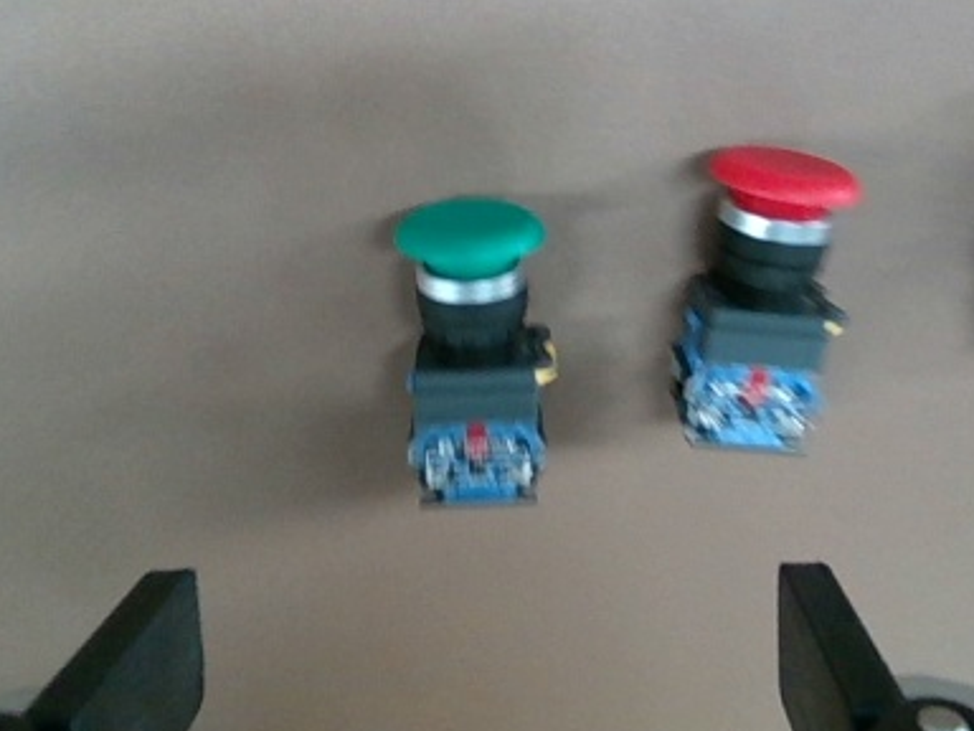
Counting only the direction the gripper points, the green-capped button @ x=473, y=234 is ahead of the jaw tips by 88 mm.
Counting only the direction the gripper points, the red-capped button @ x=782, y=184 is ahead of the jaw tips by 84 mm.
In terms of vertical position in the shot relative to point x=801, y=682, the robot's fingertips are further up.
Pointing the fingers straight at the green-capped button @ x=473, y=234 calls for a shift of 8 mm to the left and 47 mm up.
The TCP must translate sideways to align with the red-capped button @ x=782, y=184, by 68 mm to the right.
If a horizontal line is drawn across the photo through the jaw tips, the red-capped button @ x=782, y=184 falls above it.
